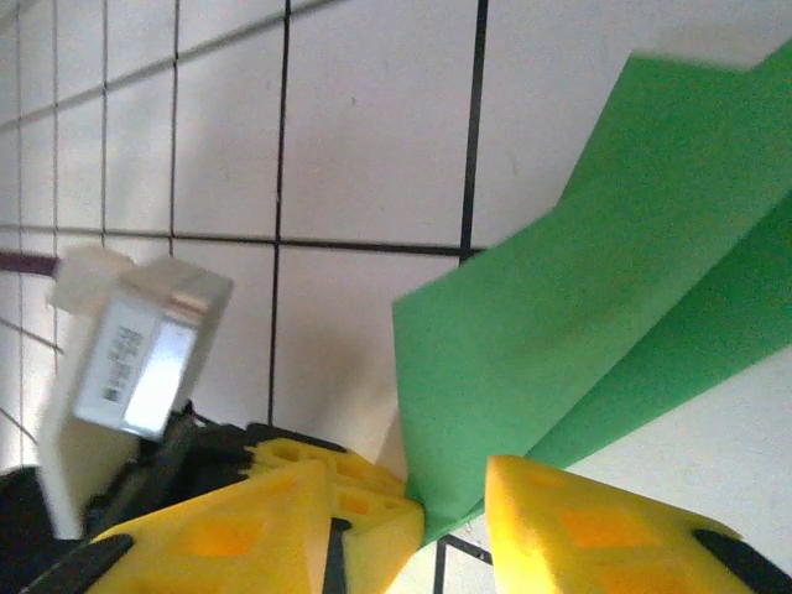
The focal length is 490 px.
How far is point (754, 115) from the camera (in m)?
0.112
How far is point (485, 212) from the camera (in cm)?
15.8
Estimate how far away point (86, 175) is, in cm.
36.5
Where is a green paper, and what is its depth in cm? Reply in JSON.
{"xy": [507, 340], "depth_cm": 15.1}
